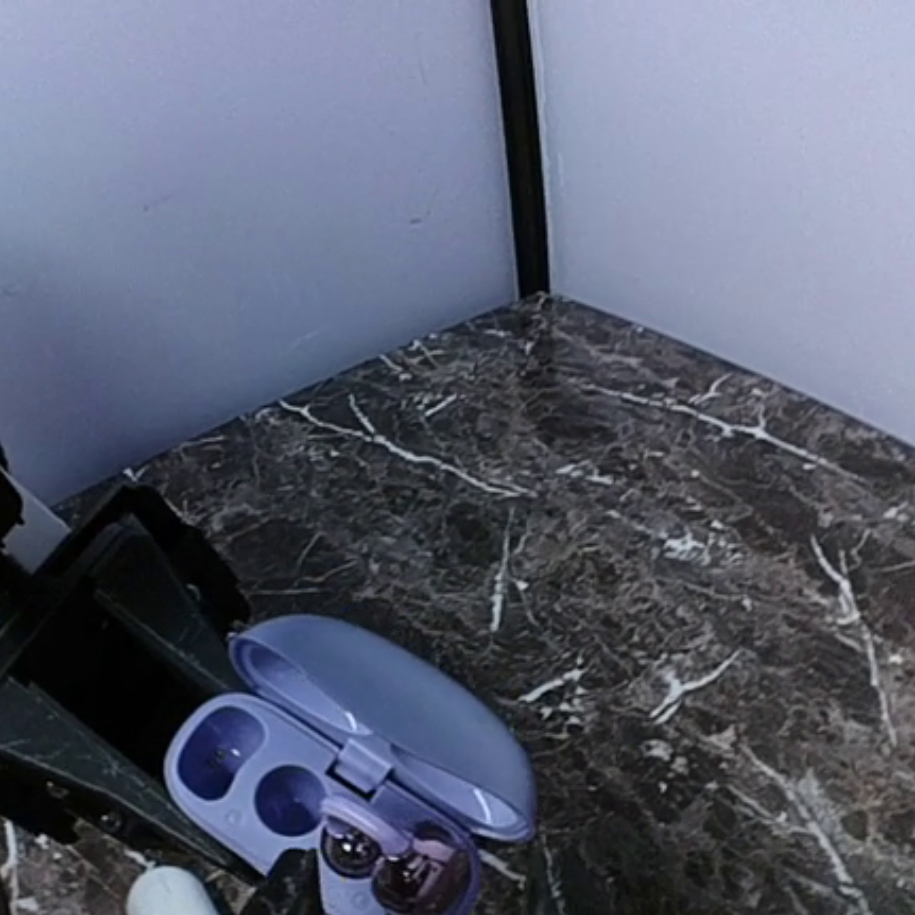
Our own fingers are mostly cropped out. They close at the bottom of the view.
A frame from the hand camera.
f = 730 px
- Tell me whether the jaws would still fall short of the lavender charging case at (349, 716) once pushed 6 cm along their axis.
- No
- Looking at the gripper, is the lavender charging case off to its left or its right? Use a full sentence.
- Aligning the TCP with the lavender charging case requires a shift to the left.
